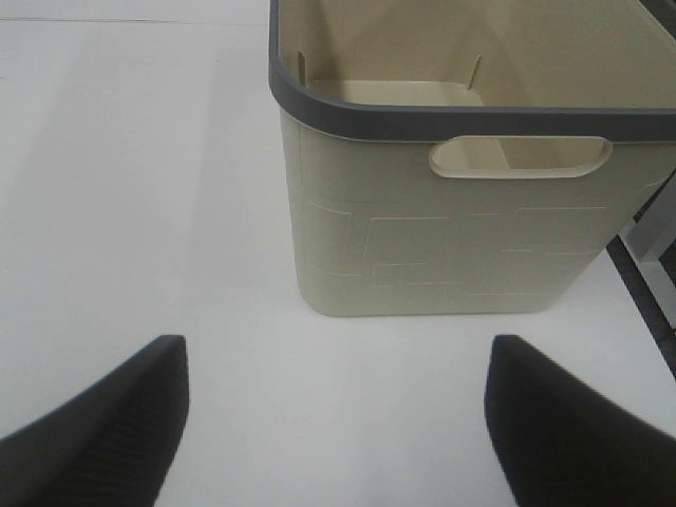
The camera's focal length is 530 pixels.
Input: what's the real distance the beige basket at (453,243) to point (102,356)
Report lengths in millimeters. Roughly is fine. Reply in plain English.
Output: The real-world distance between the beige basket at (453,243) and point (102,356) is approximately 255mm.
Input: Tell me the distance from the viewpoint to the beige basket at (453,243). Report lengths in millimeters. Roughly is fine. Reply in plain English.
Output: The depth at the beige basket at (453,243) is 315mm.
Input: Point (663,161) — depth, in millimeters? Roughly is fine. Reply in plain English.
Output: From the lens, point (663,161) is about 267mm away.
